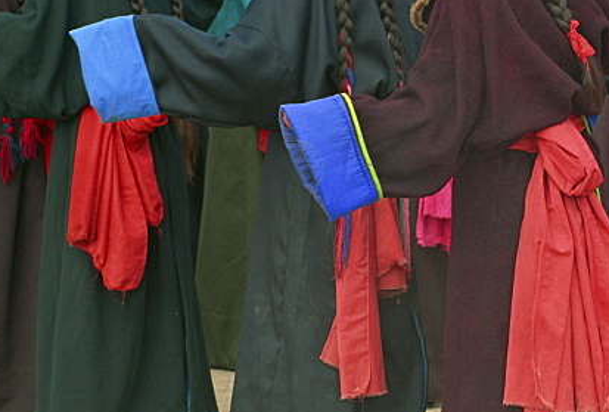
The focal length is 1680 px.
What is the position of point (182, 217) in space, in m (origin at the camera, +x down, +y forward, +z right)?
(0.04, 5.54, -0.40)

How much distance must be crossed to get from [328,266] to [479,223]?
2.16 feet

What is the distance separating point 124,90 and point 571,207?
48.3 inches

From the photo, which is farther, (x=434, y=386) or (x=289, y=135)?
(x=434, y=386)

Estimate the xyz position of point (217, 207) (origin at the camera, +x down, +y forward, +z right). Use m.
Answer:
(0.01, 6.93, -0.36)

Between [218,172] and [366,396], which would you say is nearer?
[366,396]

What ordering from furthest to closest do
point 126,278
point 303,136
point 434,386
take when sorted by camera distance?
point 434,386
point 126,278
point 303,136

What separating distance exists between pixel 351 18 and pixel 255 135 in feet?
7.43

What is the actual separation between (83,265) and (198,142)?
1049 mm

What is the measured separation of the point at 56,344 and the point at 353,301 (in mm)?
1245

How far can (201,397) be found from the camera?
556 cm

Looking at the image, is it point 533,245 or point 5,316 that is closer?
point 533,245

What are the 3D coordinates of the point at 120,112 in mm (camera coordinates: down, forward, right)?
(-245, 4485, -485)

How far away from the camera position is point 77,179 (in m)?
5.27

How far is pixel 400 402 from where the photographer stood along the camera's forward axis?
4738 millimetres

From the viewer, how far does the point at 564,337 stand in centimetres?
400

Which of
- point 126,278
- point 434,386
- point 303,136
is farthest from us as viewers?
point 434,386

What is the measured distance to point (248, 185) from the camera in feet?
22.4

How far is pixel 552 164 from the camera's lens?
405 cm

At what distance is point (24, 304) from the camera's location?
5915mm

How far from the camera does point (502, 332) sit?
4.13 metres

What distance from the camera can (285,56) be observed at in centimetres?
455

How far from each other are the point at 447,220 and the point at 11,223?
161 cm
